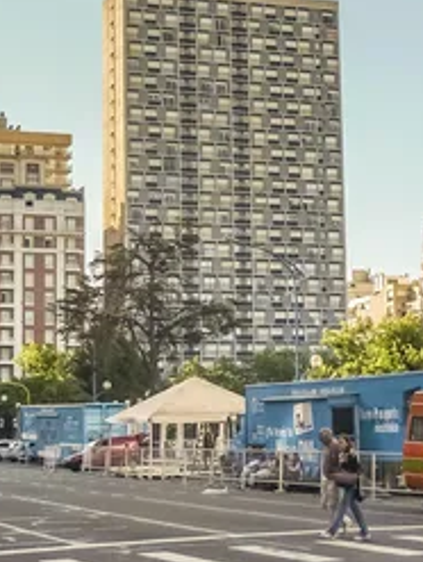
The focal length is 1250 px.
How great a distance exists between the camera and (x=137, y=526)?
23807mm

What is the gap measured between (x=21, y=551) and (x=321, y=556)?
4645mm

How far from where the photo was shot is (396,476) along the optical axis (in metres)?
35.1

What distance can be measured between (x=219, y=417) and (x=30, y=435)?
28951mm

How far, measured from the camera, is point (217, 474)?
4639 centimetres

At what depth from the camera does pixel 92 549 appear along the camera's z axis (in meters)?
19.2

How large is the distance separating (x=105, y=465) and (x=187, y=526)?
108 ft

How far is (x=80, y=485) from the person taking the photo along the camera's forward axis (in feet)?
142

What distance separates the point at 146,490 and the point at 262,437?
17.0 feet

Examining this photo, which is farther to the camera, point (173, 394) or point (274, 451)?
point (173, 394)

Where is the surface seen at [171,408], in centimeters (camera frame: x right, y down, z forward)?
(-155, 495, 4872)

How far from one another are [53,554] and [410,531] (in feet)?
23.1

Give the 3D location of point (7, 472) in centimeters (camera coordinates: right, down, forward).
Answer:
(-966, 908, 5932)

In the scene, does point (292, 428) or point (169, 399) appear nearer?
point (292, 428)

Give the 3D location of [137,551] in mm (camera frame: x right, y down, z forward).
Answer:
(-1099, 4010, 18641)

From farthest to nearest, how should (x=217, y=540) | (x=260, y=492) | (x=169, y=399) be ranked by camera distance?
(x=169, y=399), (x=260, y=492), (x=217, y=540)

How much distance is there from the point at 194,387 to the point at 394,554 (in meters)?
32.7

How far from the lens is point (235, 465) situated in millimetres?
44181

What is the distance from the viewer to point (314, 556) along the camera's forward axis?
57.6ft

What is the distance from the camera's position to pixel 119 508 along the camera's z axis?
29718 millimetres

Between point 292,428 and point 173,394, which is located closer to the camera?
point 292,428

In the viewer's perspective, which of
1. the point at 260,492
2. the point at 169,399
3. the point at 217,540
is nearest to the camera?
the point at 217,540

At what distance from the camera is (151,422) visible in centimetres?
4866
